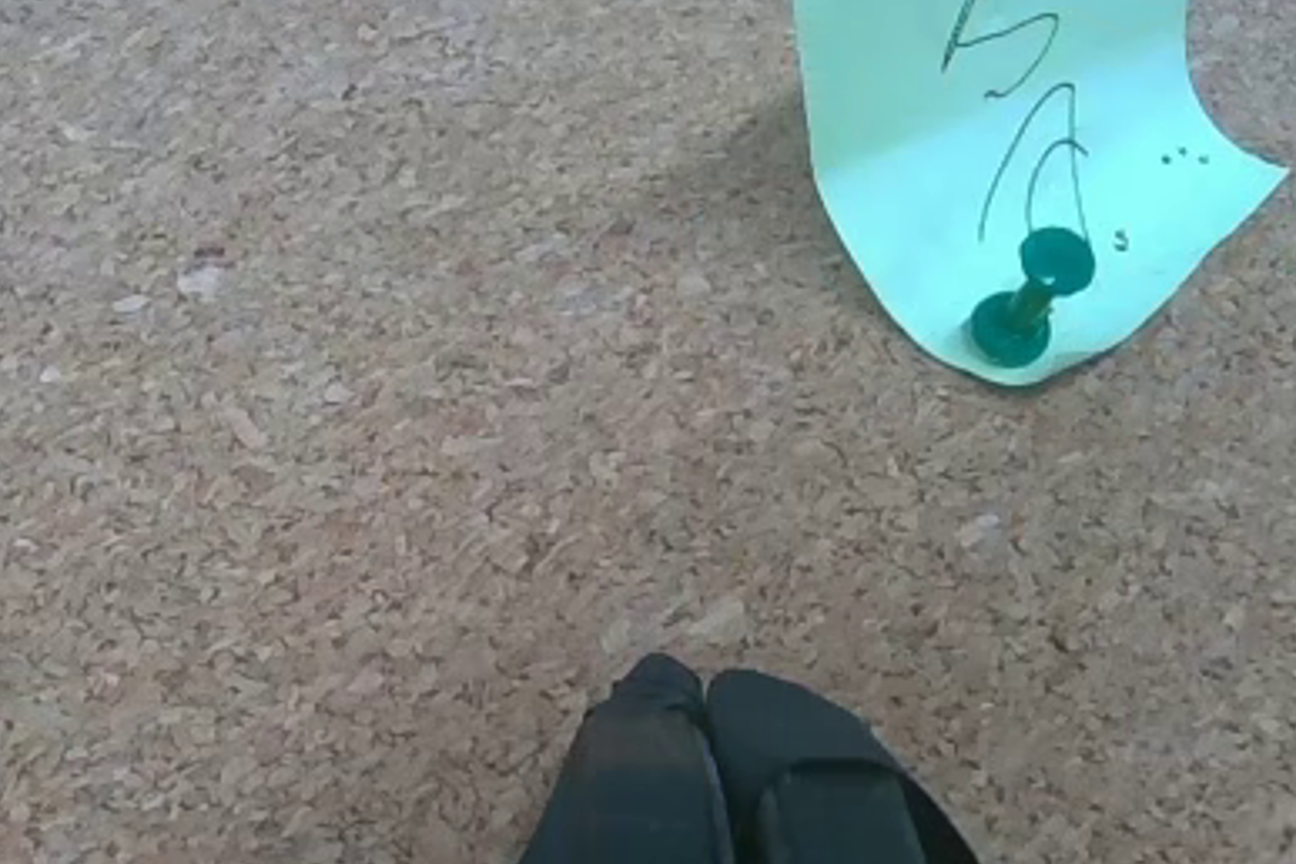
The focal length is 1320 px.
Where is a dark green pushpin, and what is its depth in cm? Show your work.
Location: (1009, 326)
Opposite edges: (989, 360), (1077, 234)
Size in pixels = √((1077 − 989)² + (360 − 234)²) = 154 px
Physical size ≈ 1.4 cm
Distance = focal length × physical size / size in pixels = 1320 × 1.4 / 154 = 12.0 cm
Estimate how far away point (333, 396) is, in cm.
12.1
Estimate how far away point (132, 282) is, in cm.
12.7
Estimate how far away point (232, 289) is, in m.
0.127
